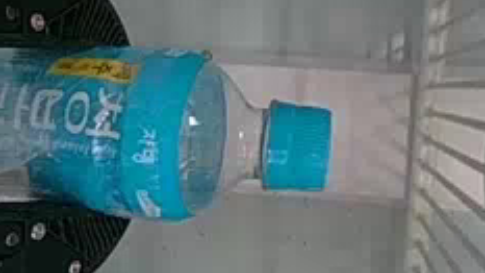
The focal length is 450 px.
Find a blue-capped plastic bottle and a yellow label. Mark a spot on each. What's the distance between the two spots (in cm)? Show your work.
Blue-capped plastic bottle: pixel (115, 130), depth ≈ 13.9 cm
Yellow label: pixel (113, 69), depth ≈ 14.8 cm
Difference across the image ≈ 2.0 cm
Depth difference = 14.8 − 13.9 = 0.9 cm
Straight-line distance = √(difference across the image² + depth difference²) = √(2.0² + 0.9²) = 2.2 cm
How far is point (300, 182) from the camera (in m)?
0.16
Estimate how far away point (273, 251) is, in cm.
32.4
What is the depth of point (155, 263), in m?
0.33
